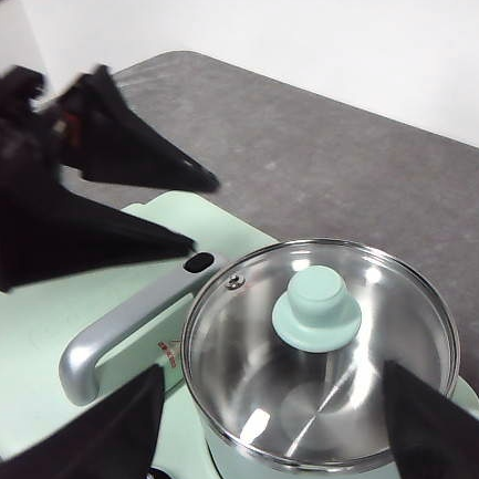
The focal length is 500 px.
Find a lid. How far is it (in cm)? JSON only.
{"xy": [293, 330], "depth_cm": 26.5}
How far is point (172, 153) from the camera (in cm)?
27.7
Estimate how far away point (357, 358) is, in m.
0.32
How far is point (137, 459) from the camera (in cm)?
10.3
